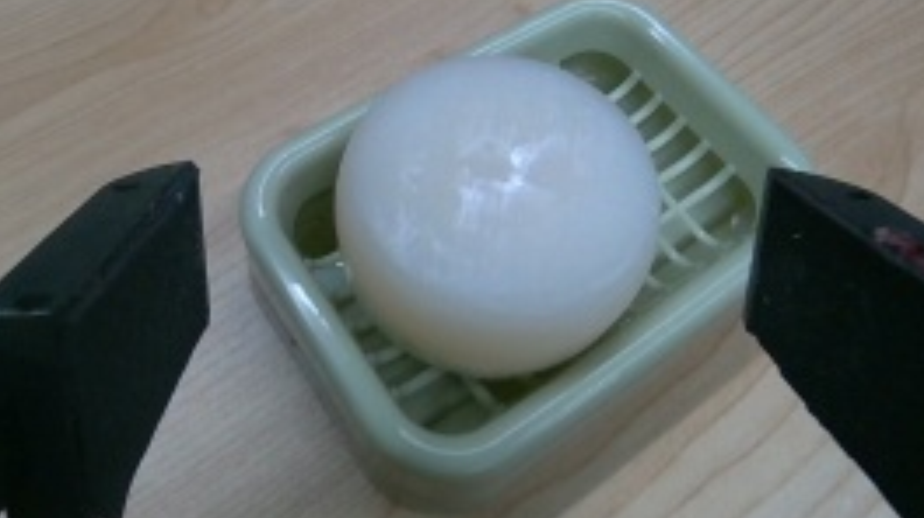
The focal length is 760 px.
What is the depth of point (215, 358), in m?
0.180
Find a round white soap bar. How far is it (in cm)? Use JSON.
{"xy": [498, 190], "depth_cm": 14.5}
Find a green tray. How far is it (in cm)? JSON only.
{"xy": [449, 432], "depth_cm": 15.2}
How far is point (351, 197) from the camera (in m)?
0.150
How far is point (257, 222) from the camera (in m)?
0.164
